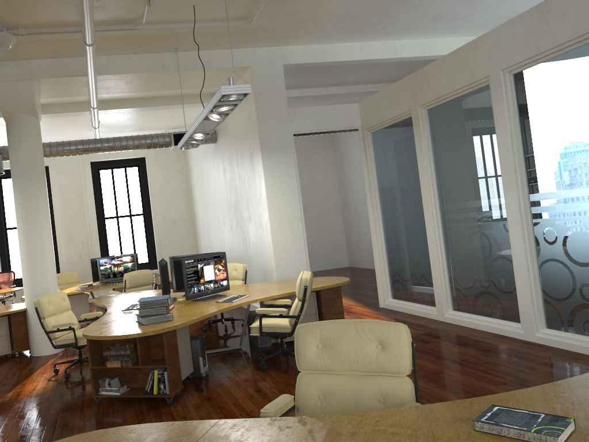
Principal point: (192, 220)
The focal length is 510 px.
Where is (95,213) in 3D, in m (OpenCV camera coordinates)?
(-2.77, -0.20, 14.49)

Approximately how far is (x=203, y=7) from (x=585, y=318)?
5.43 metres

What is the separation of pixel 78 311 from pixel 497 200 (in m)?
7.32

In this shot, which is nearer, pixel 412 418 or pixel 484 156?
pixel 412 418

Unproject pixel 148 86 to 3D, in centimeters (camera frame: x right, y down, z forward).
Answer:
(-74, -228, 865)

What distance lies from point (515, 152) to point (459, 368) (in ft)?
7.85

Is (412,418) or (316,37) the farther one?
(316,37)

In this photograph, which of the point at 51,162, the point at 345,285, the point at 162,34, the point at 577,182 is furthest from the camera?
the point at 51,162

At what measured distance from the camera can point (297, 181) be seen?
8263mm

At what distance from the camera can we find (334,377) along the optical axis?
2724 millimetres

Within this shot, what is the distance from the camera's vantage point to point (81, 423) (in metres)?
4.58

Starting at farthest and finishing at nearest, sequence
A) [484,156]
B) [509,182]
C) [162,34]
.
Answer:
[162,34], [484,156], [509,182]

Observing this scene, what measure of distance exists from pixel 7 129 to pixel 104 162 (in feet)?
22.5

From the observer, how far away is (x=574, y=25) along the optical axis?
4.63 metres

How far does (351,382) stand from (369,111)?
6407 millimetres

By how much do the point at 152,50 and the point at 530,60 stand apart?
16.2ft

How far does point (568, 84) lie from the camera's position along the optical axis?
190 inches

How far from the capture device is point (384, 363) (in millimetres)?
2598

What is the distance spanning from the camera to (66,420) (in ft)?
15.4

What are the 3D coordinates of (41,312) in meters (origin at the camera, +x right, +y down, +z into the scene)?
(-1.88, 1.14, 6.34)

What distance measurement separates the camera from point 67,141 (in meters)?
10.4

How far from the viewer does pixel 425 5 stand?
7315 millimetres

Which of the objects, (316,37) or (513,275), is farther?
(316,37)
